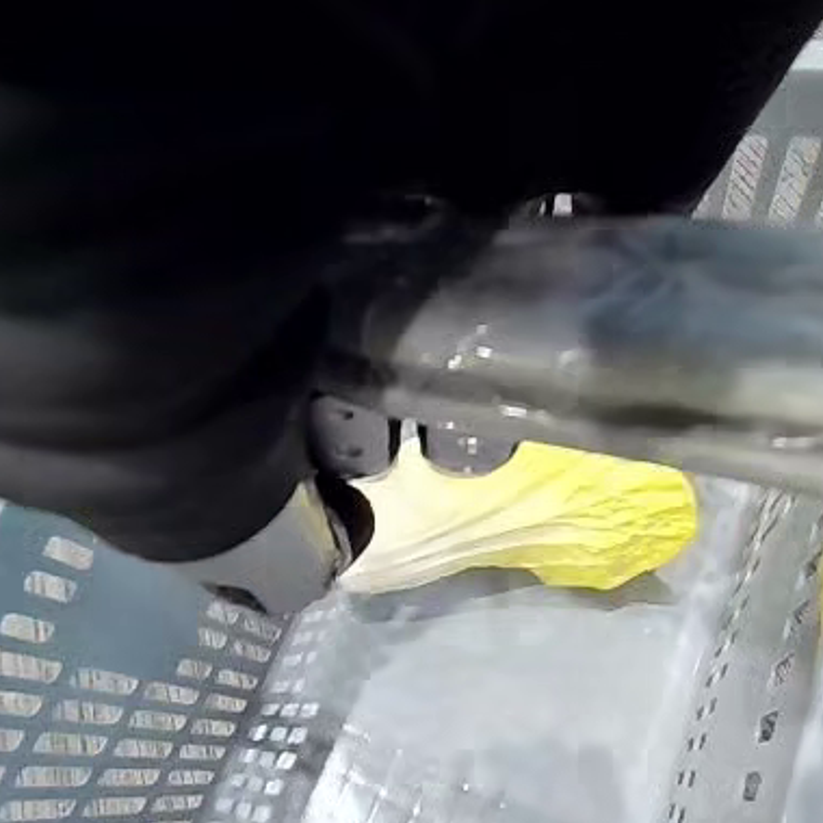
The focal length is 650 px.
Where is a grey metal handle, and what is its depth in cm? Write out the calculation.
Pixel: (715, 364)
Endpoints: (688, 472), (736, 223)
Apparent size = √((736 - 688)² + (472 - 223)²) = 254 px
Actual size ≈ 2.3 cm
Depth = focal length · actual size / apparent size = 650 · 2.3 / 254 = 5.9 cm
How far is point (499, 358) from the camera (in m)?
0.07
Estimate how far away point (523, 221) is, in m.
0.07
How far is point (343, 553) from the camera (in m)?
0.12
